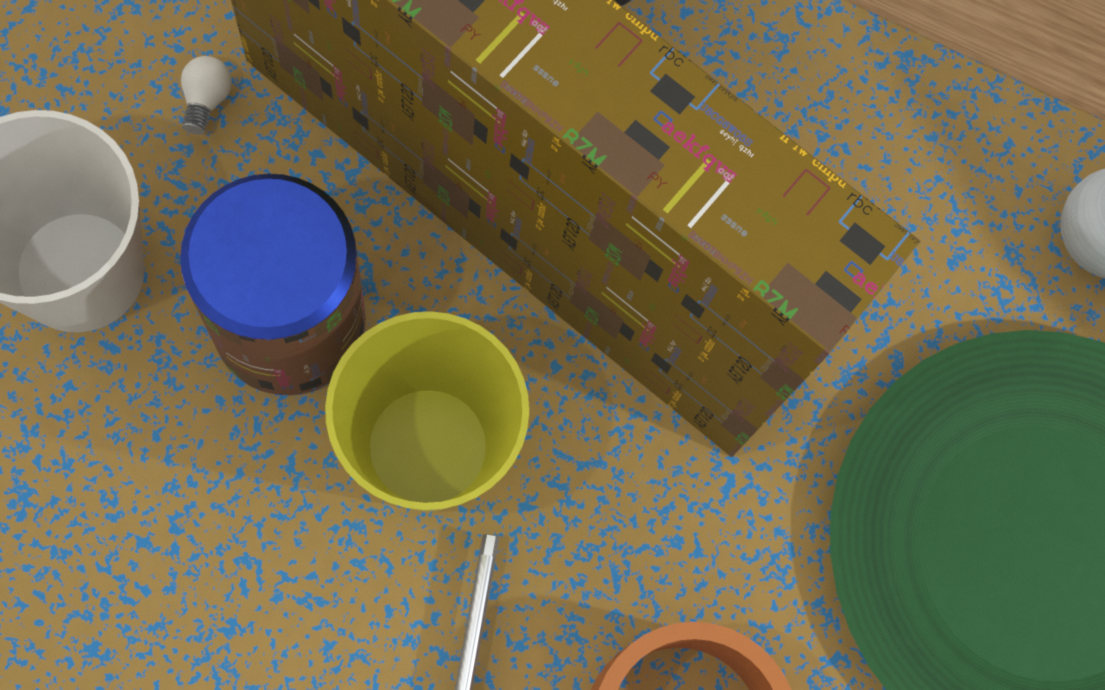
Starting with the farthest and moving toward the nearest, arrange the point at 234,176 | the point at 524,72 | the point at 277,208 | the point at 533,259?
the point at 234,176 → the point at 533,259 → the point at 277,208 → the point at 524,72

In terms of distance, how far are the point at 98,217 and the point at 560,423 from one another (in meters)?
0.25

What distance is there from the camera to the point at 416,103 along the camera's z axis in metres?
0.68

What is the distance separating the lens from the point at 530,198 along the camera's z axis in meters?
0.68

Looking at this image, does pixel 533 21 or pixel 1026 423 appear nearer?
pixel 533 21

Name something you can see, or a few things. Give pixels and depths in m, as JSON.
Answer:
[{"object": "can", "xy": [275, 281], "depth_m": 0.670}]

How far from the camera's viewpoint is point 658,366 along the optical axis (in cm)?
74.3

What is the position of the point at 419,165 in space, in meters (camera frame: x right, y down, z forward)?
(-0.063, -0.085, 0.751)

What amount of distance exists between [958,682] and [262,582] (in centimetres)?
32.9

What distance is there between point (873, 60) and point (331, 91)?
288 mm

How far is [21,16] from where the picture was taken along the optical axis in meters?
0.81

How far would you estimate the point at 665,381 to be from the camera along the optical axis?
2.473ft

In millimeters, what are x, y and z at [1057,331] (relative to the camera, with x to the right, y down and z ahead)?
(256, -7, 808)

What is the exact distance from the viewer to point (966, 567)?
0.77 m

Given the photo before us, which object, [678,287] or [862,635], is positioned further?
[862,635]

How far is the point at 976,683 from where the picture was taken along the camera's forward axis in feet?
2.46

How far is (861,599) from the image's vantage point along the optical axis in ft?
2.46

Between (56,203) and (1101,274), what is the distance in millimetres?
513
